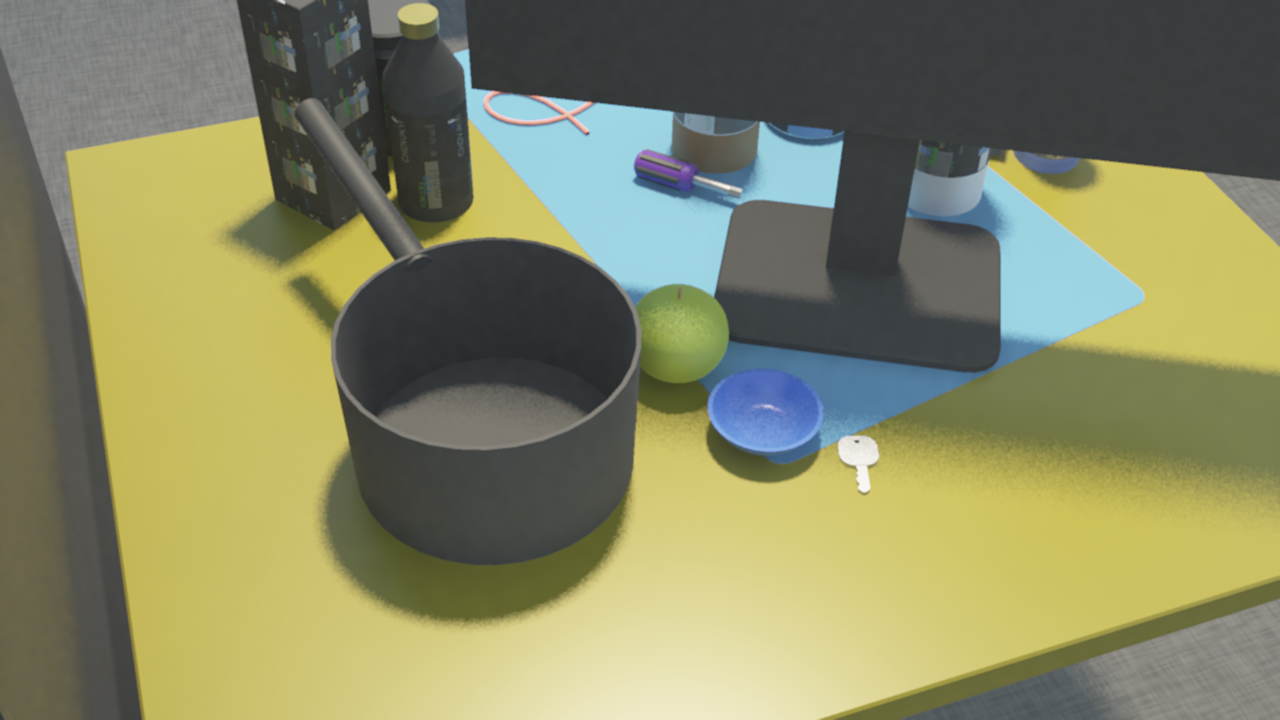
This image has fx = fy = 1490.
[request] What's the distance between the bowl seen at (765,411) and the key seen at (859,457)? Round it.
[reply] It comes to 3 in.
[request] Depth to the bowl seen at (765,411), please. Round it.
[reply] I'd estimate 42 in.
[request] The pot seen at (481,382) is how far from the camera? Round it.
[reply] Around 43 in.
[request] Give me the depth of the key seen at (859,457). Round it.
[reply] The camera is 41 in from the key seen at (859,457).
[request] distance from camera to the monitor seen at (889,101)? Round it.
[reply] Roughly 41 in from the viewpoint.
